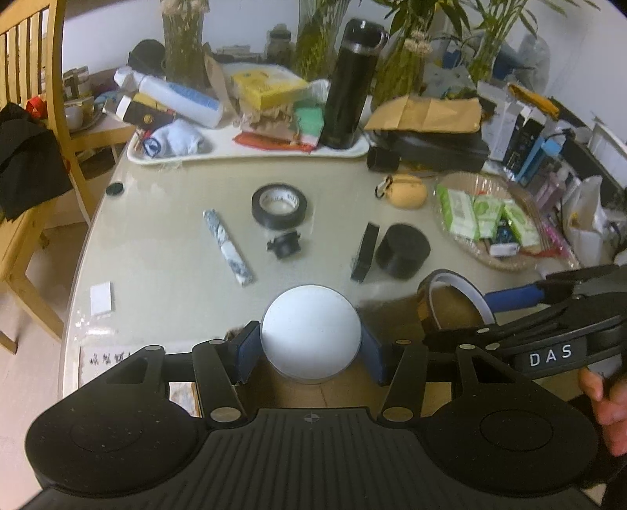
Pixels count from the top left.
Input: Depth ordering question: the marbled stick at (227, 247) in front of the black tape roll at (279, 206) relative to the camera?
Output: Yes
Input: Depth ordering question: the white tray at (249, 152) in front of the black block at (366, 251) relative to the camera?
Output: No
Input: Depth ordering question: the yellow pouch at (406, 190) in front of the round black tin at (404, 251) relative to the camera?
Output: No
